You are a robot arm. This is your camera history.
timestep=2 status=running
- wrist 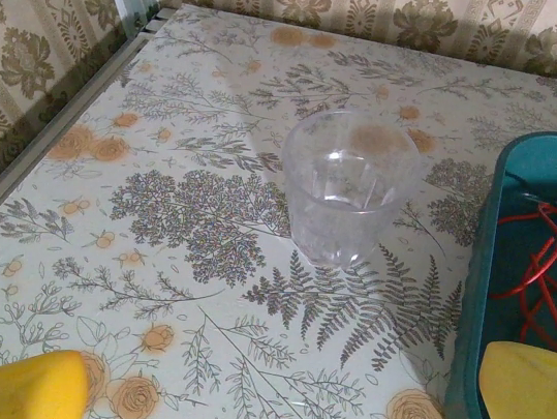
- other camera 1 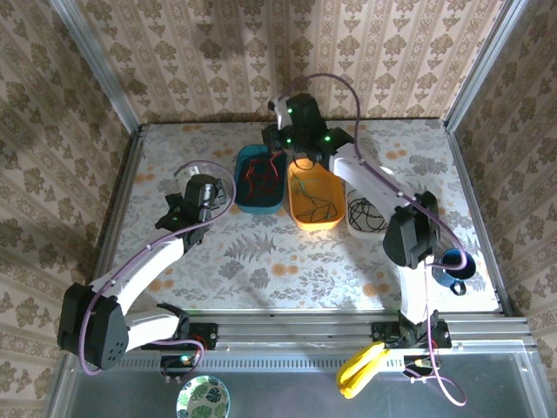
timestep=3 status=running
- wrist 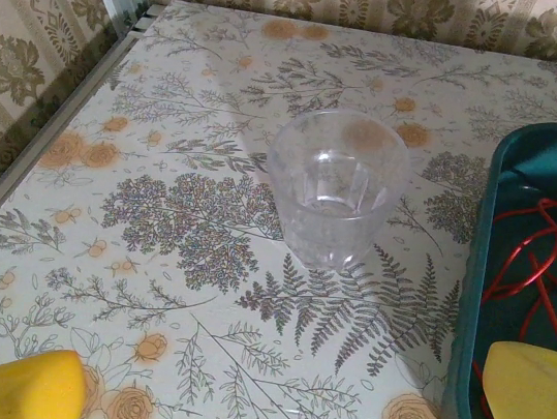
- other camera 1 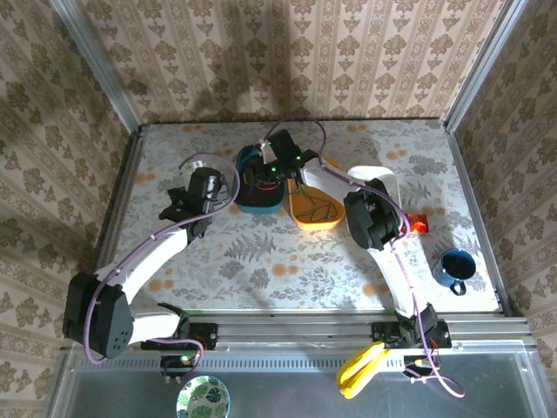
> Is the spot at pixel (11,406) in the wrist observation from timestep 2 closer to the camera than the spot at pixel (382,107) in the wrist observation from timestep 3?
yes
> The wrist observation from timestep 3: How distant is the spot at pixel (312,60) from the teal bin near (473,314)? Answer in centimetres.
31.1 cm
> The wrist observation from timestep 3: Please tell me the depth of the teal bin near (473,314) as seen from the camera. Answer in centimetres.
20.7 cm
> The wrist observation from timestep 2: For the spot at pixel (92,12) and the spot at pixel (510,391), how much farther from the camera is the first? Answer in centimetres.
39.8 cm
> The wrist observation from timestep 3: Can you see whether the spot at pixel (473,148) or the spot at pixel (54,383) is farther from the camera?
the spot at pixel (473,148)
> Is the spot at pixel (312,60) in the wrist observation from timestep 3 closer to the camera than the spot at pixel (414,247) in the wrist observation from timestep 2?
no
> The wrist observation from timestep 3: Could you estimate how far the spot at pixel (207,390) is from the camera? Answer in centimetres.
25.2 cm
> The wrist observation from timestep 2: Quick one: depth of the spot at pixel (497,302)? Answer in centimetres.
28.2 cm
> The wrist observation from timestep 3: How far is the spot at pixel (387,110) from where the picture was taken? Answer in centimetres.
38.3 cm
